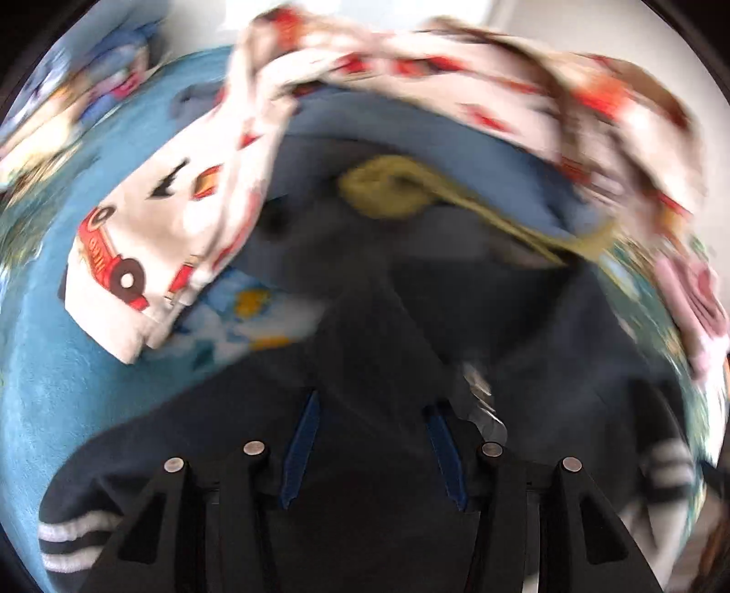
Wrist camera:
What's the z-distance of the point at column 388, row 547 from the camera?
Around 102 mm

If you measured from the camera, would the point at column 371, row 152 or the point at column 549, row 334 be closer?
The point at column 371, row 152

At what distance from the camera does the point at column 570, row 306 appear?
Around 132 mm

